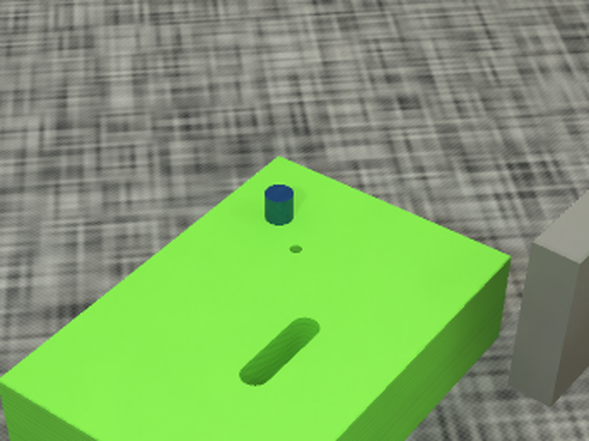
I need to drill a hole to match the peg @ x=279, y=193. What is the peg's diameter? 1.1 centimeters.
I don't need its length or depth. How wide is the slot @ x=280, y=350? 1.1 centimeters.
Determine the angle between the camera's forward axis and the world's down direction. 52°.
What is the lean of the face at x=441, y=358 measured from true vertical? 0°.
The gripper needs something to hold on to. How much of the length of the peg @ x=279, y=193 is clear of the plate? 1.1 centimeters.
